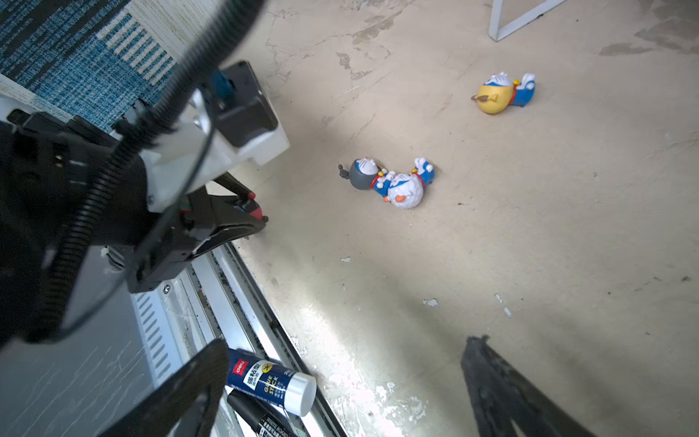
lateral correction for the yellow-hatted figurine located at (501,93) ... Right
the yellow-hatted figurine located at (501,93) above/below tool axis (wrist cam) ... 0.08 m up
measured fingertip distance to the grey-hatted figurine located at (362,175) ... 0.16 m
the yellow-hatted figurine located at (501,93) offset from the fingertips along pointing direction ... 0.17 m
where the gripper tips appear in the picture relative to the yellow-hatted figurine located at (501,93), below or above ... Below
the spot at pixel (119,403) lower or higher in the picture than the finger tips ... Lower
